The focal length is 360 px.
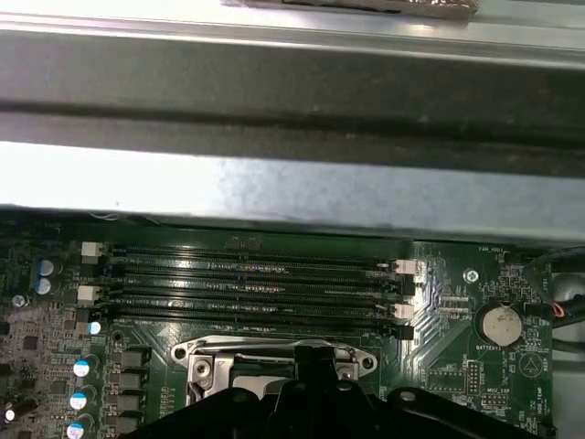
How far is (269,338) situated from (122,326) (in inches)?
2.91

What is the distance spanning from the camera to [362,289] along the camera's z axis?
0.182 meters

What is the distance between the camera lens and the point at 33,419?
175 mm

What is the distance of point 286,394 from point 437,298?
11.2cm

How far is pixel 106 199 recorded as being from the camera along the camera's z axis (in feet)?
0.123

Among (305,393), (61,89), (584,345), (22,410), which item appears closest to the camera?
(61,89)

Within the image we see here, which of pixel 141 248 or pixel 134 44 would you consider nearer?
pixel 134 44

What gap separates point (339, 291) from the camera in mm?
183

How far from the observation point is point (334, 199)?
3.8 cm

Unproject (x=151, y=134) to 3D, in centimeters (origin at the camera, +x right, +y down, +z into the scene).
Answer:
(-1.5, -0.9, 3.8)

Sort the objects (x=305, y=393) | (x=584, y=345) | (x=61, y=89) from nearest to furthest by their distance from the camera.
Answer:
(x=61, y=89)
(x=305, y=393)
(x=584, y=345)

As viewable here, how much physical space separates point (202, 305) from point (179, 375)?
3.6cm

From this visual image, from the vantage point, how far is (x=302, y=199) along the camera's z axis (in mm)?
38

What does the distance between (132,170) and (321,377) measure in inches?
4.25

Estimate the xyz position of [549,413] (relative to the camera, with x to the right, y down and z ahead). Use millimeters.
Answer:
(132, 97, 183)

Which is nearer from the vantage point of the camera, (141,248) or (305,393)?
(305,393)

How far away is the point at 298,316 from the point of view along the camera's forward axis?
18.2 cm

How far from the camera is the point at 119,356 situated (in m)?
0.178

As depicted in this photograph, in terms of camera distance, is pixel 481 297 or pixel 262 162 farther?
pixel 481 297

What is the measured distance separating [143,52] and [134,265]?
16.2 cm

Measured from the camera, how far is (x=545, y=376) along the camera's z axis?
18.4cm

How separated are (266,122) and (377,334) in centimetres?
16.6

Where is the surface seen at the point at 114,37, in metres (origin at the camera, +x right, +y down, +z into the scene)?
(-0.018, -0.020, 0.038)
